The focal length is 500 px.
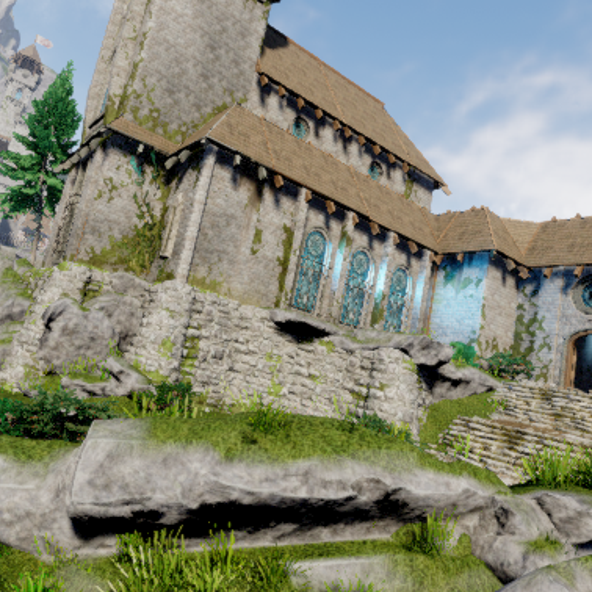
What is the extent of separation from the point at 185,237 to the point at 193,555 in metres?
12.8

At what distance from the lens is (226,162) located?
2000 cm

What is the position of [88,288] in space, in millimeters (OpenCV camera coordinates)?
(-8128, -282, 18517)

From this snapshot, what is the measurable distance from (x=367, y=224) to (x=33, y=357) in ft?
54.1

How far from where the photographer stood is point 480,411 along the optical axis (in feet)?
69.3

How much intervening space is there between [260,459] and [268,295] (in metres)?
13.7

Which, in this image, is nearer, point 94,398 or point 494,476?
point 494,476

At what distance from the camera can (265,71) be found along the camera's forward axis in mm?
24645

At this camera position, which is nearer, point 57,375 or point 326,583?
point 326,583

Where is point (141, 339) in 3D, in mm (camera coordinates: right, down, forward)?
(-5425, 1492, 16897)

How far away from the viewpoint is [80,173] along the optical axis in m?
22.3

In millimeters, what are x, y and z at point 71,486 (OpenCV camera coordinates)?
(-3716, 3134, 7873)

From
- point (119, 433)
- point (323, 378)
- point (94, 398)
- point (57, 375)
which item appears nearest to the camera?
point (119, 433)

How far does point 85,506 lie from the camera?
25.1 feet

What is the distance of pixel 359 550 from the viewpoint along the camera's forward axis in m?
8.20

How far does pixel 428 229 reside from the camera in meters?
29.4

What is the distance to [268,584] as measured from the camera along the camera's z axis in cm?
745

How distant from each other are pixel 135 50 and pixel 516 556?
22326 millimetres

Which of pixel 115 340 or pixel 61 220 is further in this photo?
pixel 61 220

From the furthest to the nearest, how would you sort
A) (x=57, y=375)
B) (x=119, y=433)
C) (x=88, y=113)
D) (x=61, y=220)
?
(x=88, y=113), (x=61, y=220), (x=57, y=375), (x=119, y=433)

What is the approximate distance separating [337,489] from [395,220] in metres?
20.5

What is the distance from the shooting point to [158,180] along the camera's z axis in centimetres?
2121

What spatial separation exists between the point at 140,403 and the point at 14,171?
1944 cm
